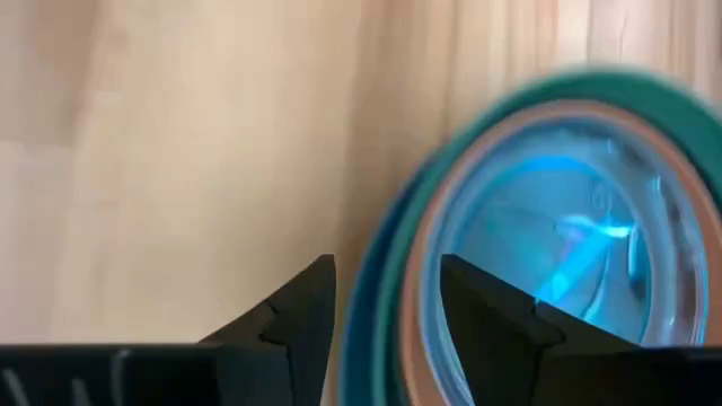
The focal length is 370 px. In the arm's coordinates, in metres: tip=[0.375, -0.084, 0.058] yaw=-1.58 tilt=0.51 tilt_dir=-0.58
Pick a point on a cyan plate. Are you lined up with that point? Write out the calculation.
Cyan plate: at (542, 226)
Where the gripper would land: (336, 251)
Error right in the image ≈ 0.102 m
Error up in the image ≈ 0.013 m
Image right, in the arm's axes = (cos(yaw), sin(yaw)) = (cos(-1.58), sin(-1.58)) = (-0.009, -1.000)
Image up, in the arm's axes = (-sin(yaw), cos(yaw)) = (1.000, -0.009)
Move = error right * image right + error up * image up = 0.102 * (-0.009, -1.000) + 0.013 * (1.000, -0.009) = (0.012, -0.102) m
Goal = tip + move = (0.375, -0.084) + (0.012, -0.102) = (0.387, -0.186) m
Distance to move = sqrt(0.012^2 + (-0.102)^2) = 0.103 m
Lined up (within 0.02 m)? 0.103 >= 0.02, so no
